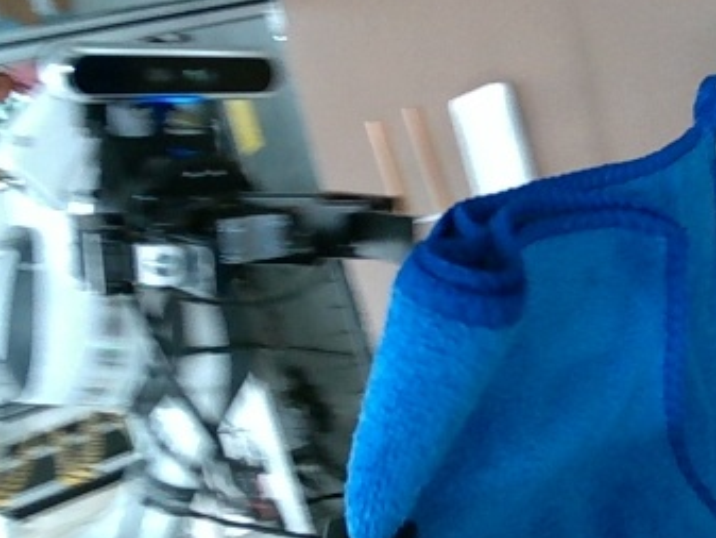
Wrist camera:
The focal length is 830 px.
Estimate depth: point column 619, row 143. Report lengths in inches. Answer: 29.9 in
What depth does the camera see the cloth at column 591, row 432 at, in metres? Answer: 0.180 m
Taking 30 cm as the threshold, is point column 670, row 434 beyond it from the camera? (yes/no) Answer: no
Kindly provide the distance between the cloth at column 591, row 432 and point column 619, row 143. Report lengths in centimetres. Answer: 63.1 cm
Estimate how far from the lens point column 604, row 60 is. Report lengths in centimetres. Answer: 74.7 cm
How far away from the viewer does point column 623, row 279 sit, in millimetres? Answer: 186 mm
